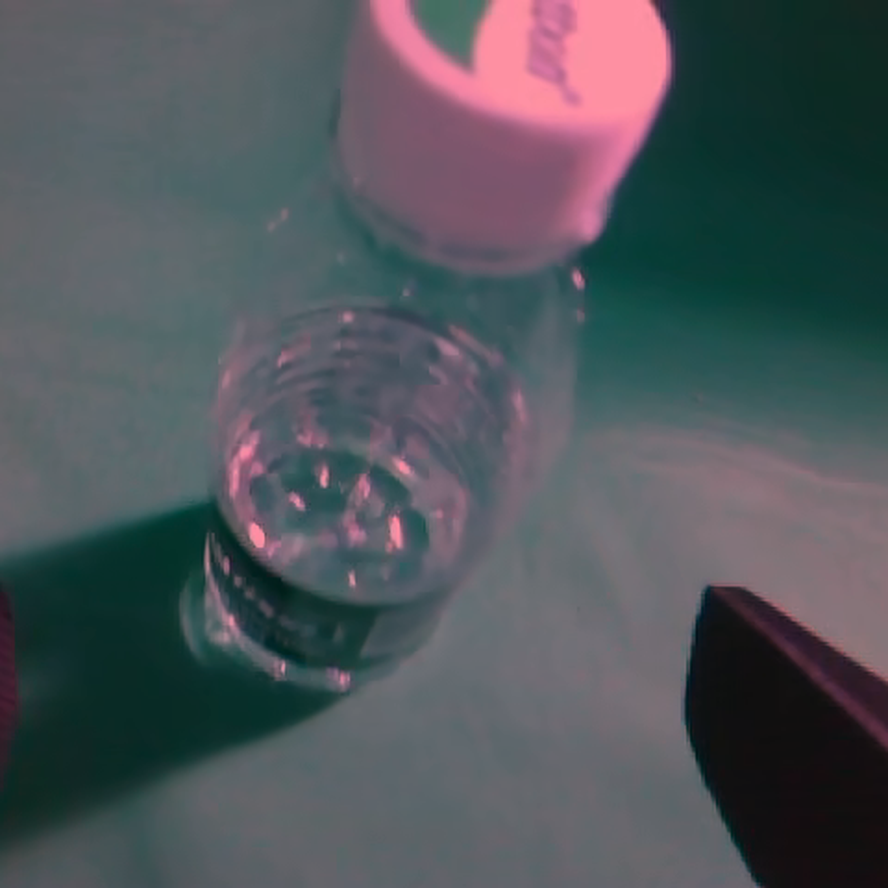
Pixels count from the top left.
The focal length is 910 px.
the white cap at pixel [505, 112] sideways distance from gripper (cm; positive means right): 1.3
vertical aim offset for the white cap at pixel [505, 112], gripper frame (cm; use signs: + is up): 7.2
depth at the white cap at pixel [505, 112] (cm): 8.4
